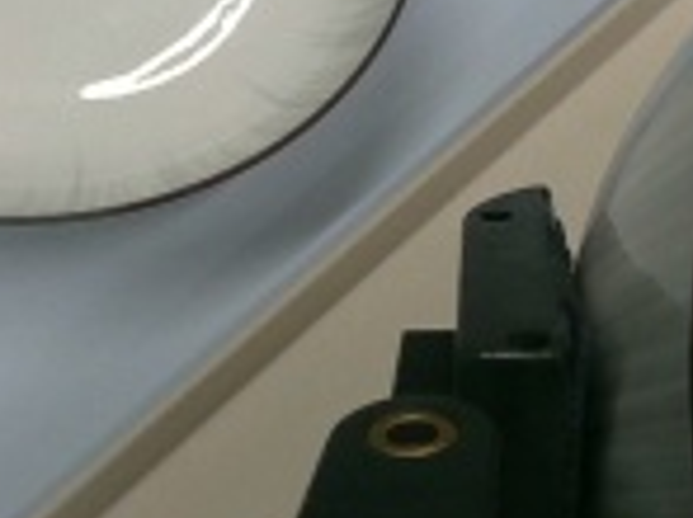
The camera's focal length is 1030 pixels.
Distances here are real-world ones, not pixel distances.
The estimated distance from point column 162, row 251 to point column 492, row 21 is 10.9 cm.
In this image, the depth of point column 21, row 388 is roughly 25.1 cm.
Taking depth into account, point column 294, row 426 and point column 294, row 440 are 0.3 cm apart.
